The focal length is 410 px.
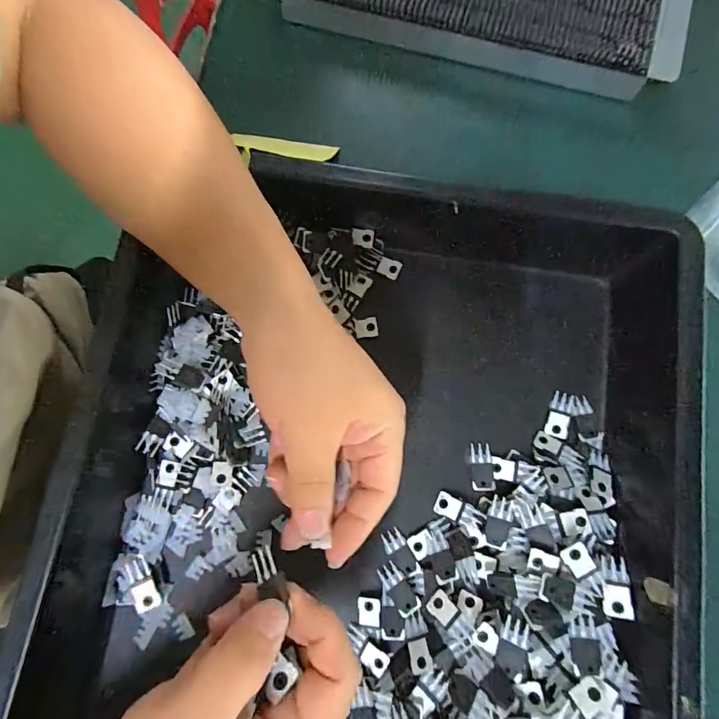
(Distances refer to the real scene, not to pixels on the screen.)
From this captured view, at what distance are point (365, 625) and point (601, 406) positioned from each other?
231 mm

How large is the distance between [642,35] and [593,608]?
45.8 centimetres

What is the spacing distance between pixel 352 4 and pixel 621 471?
0.445 metres

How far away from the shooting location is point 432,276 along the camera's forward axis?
33.3 centimetres

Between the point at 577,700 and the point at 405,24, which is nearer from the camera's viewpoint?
the point at 577,700

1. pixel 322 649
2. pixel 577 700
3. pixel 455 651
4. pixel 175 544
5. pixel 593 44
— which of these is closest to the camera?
pixel 322 649

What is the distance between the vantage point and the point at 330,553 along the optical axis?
0.209 meters

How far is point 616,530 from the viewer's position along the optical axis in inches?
10.82

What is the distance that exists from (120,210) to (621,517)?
374mm

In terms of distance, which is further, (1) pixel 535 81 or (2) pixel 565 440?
(1) pixel 535 81

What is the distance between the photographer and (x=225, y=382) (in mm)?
305

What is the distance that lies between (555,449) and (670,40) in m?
0.367

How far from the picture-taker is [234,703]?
0.155 m

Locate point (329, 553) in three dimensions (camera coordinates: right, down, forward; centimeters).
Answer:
(-1.5, 9.8, 20.9)

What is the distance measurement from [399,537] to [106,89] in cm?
32.9

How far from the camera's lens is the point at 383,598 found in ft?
0.940

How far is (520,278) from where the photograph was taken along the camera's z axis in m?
0.324

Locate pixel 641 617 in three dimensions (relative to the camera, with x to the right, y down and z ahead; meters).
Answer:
(0.168, 0.154, 0.246)

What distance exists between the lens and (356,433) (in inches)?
8.23

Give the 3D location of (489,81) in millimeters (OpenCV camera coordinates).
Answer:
(123, -263, 389)

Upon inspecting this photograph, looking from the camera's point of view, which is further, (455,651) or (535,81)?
(535,81)

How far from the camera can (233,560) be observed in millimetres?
294

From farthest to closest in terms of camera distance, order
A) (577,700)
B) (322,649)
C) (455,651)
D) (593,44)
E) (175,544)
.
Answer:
(593,44) → (175,544) → (455,651) → (577,700) → (322,649)
